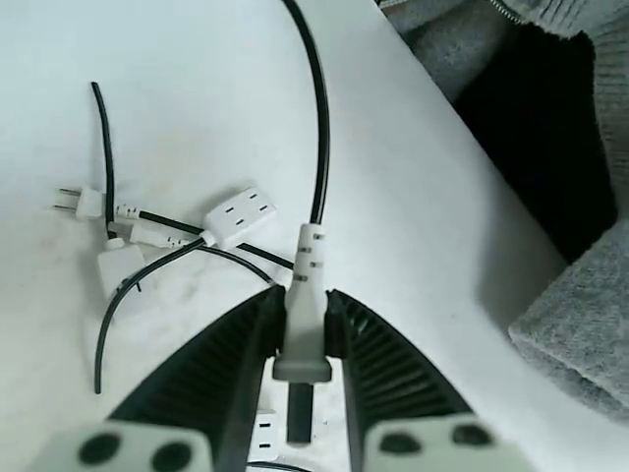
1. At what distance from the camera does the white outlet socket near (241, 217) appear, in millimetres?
roughly 328 mm
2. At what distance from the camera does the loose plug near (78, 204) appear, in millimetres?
roughly 305 mm
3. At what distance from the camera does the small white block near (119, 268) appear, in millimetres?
roughly 300 mm
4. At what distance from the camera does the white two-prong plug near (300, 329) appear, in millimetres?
roughly 122 mm
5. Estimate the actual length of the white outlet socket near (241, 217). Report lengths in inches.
roughly 2.2 in
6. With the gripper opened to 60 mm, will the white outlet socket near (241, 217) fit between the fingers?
yes
